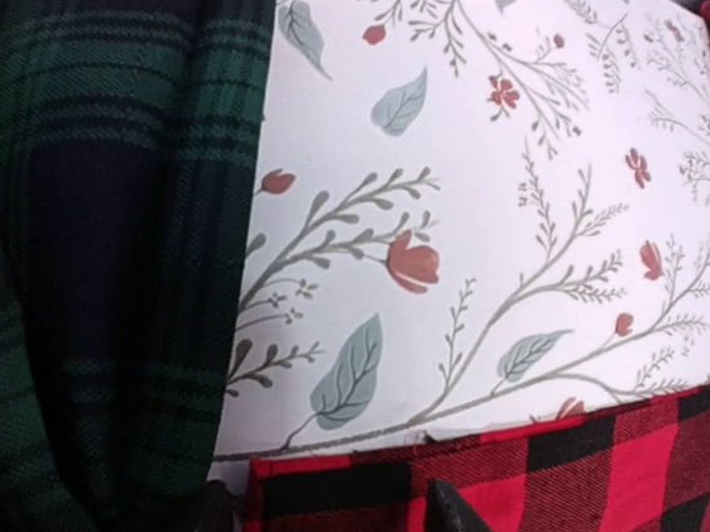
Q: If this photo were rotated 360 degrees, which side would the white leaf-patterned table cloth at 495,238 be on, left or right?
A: Right
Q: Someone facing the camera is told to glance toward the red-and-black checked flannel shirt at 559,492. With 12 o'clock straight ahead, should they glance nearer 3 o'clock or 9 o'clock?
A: 9 o'clock
